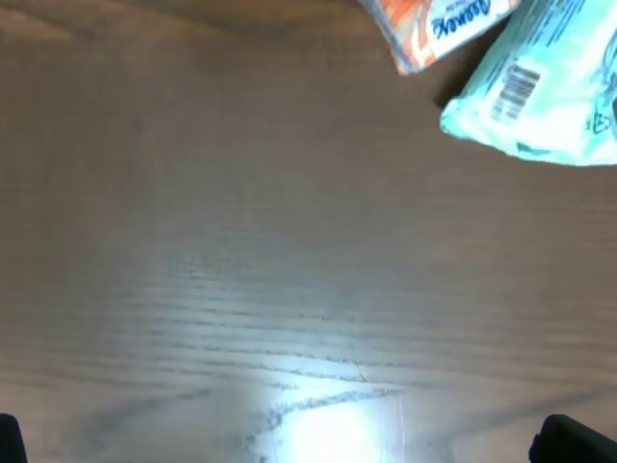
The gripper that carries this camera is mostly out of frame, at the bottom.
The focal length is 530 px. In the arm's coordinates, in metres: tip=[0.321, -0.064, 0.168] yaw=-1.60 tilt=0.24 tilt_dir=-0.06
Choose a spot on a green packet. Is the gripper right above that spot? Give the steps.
Green packet: at (531, 108)
Going straight down, the gripper lands at: (269, 251)
Error right in the picture ~ 0.109 m
Error up in the picture ~ 0.070 m
Picture right, in the arm's axes = (cos(yaw), sin(yaw)) = (cos(-1.60), sin(-1.60)) = (-0.029, -1.000)
Picture up, in the arm's axes = (-sin(yaw), cos(yaw)) = (1.000, -0.029)
Move = error right * picture right + error up * picture up = 0.109 * (-0.029, -1.000) + 0.070 * (1.000, -0.029) = (0.067, -0.111) m
New position = tip + move = (0.321, -0.064) + (0.067, -0.111) = (0.388, -0.175) m
Distance to move = sqrt(0.067**2 + (-0.111)**2) = 0.130 m
Lined up (within 0.02 m)? 0.130 >= 0.02, so no
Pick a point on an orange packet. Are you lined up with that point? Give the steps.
Orange packet: at (434, 7)
Going straight down, the gripper lands at: (269, 251)
Error right in the picture ~ 0.065 m
Error up in the picture ~ 0.108 m
Picture right, in the arm's axes = (cos(yaw), sin(yaw)) = (cos(-1.60), sin(-1.60)) = (-0.029, -1.000)
Picture up, in the arm's axes = (-sin(yaw), cos(yaw)) = (1.000, -0.029)
Move = error right * picture right + error up * picture up = 0.065 * (-0.029, -1.000) + 0.108 * (1.000, -0.029) = (0.106, -0.068) m
New position = tip + move = (0.321, -0.064) + (0.106, -0.068) = (0.427, -0.132) m
Distance to move = sqrt(0.106**2 + (-0.068)**2) = 0.126 m
Lined up (within 0.02 m)? 0.126 >= 0.02, so no
